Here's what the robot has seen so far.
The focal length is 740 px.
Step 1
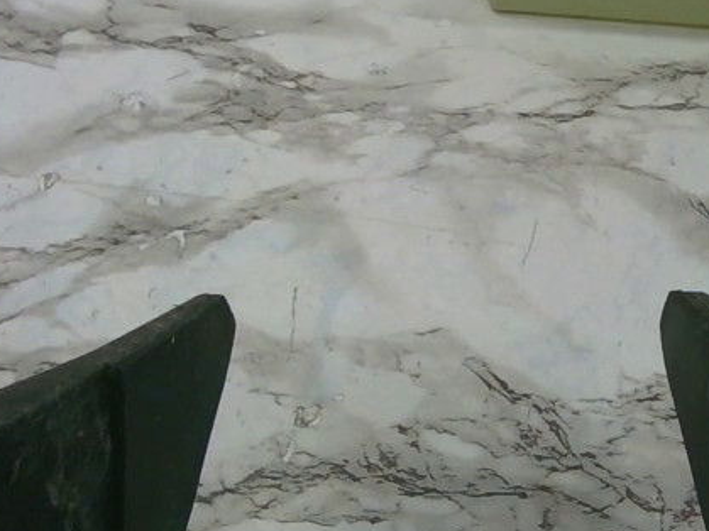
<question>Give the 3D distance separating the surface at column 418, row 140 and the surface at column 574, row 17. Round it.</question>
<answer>Around 10 centimeters, point to point.</answer>
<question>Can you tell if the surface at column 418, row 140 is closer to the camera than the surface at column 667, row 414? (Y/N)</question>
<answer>N</answer>
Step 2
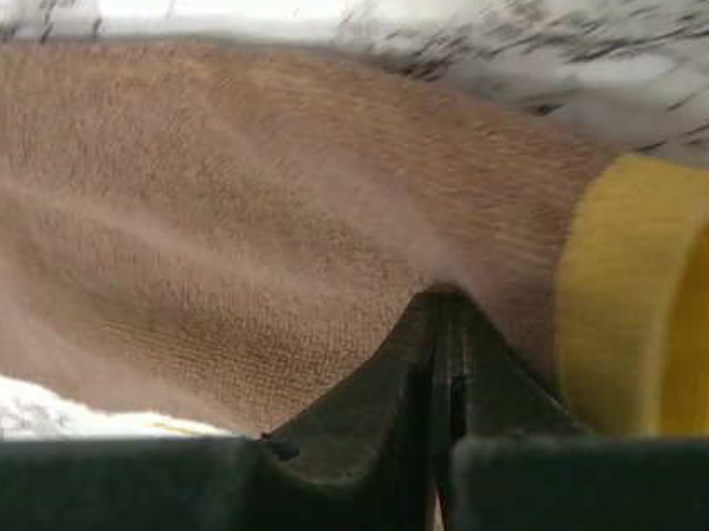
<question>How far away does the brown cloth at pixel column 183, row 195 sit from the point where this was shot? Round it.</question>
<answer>Estimated at 16 centimeters.</answer>
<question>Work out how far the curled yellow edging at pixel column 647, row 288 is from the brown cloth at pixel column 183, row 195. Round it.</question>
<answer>I get 10 centimeters.</answer>
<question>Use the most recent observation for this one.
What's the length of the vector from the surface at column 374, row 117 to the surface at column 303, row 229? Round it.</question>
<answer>Around 3 centimeters.</answer>
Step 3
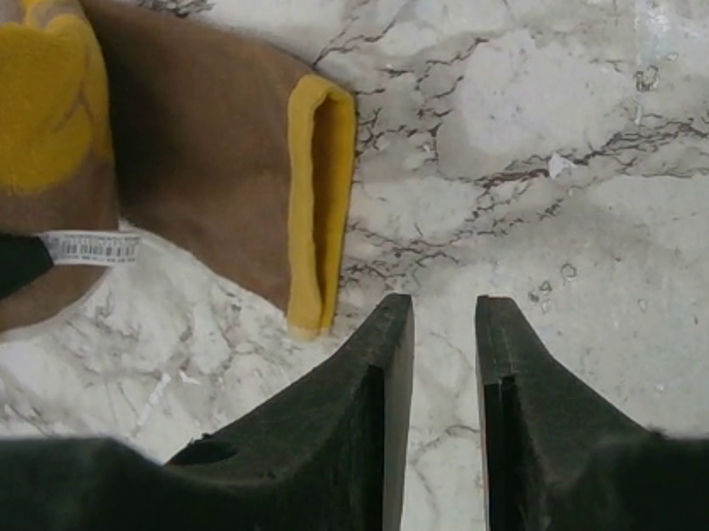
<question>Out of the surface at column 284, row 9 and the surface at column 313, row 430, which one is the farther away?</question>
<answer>That would be the surface at column 284, row 9.</answer>
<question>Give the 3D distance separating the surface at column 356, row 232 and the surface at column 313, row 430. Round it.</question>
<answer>Close to 24 centimeters.</answer>
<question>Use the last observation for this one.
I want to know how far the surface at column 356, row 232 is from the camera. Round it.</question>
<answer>Approximately 32 centimeters.</answer>
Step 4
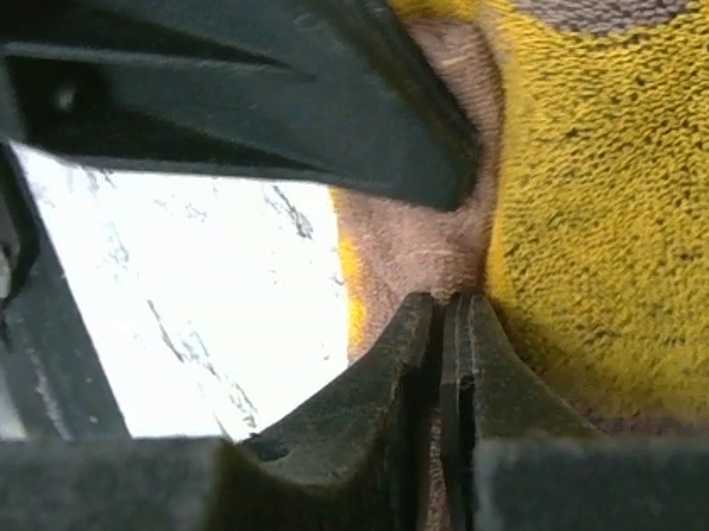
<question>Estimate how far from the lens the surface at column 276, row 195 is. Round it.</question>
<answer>I'd estimate 22 centimeters.</answer>
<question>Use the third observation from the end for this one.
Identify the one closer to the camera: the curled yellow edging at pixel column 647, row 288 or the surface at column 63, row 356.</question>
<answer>The curled yellow edging at pixel column 647, row 288 is the nearer one.</answer>
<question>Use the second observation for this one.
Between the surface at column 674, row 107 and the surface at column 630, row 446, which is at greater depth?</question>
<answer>The surface at column 674, row 107 is further away.</answer>
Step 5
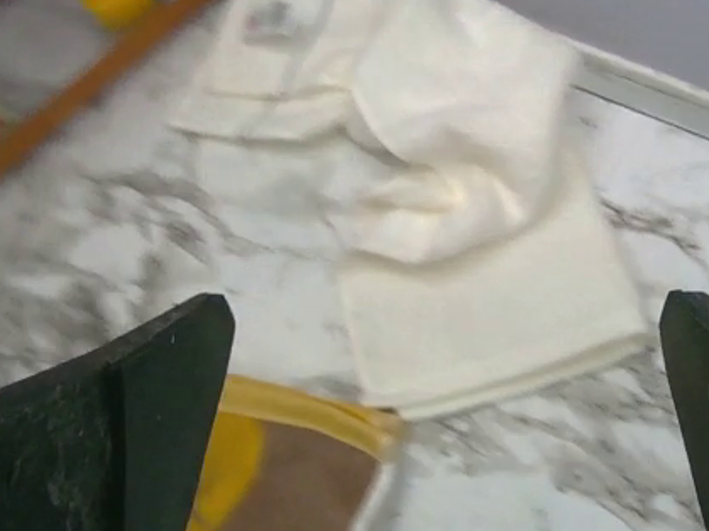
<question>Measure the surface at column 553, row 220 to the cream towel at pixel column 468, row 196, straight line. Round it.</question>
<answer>Just about 5 centimeters.</answer>
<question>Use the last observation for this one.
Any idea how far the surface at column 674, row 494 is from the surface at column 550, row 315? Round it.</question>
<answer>Around 11 centimeters.</answer>
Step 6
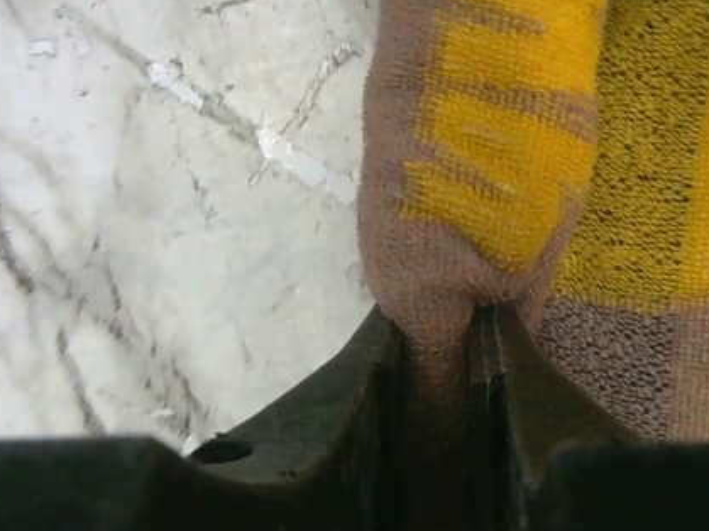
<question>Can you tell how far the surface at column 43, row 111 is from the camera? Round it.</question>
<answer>That's 17 centimeters.</answer>
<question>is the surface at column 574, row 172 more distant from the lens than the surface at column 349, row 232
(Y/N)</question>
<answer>N</answer>
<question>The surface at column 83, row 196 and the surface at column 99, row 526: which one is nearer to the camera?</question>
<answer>The surface at column 99, row 526 is nearer.</answer>
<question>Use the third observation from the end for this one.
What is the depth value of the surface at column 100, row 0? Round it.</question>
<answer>13 centimeters or so.</answer>
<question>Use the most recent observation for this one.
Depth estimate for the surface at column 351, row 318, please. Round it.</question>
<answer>Roughly 17 centimeters.</answer>
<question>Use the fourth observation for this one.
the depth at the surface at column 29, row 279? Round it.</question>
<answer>Roughly 41 centimeters from the viewpoint.</answer>
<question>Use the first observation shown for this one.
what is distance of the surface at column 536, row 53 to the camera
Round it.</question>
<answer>The surface at column 536, row 53 sits about 30 centimeters away.</answer>
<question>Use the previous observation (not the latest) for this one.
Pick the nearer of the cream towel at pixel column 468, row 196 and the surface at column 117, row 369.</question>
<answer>The surface at column 117, row 369, it seems.</answer>
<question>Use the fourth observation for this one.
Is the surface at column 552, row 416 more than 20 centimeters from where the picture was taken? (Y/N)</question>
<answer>N</answer>
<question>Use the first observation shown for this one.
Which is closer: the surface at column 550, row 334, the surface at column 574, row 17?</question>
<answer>The surface at column 550, row 334 is in front.</answer>
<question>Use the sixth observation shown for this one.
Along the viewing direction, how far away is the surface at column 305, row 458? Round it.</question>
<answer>7 centimeters or so.</answer>
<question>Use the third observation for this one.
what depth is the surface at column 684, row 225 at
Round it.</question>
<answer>Close to 22 centimeters.</answer>
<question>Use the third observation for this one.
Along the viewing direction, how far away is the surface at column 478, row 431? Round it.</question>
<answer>Around 30 centimeters.</answer>
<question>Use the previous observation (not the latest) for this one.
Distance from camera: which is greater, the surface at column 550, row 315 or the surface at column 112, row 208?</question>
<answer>The surface at column 112, row 208 is the farther one.</answer>
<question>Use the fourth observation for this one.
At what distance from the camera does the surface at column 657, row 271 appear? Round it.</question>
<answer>Close to 11 centimeters.</answer>
